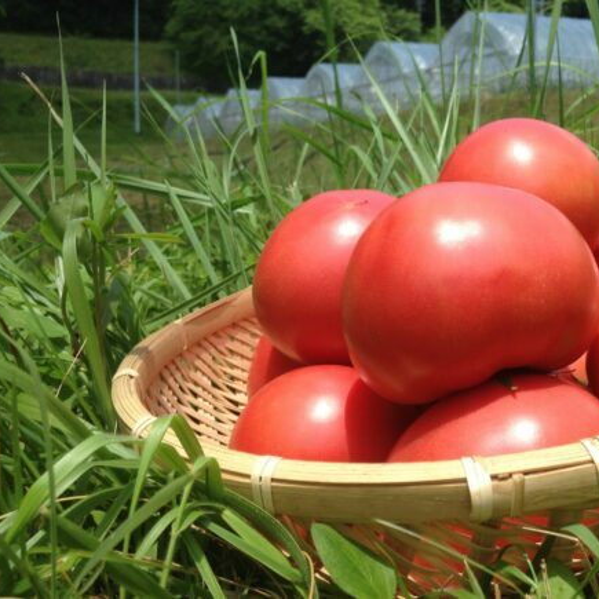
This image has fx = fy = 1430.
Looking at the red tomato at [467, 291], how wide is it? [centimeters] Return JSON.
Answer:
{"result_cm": 10}
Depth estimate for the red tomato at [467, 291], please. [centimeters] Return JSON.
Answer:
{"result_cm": 52}
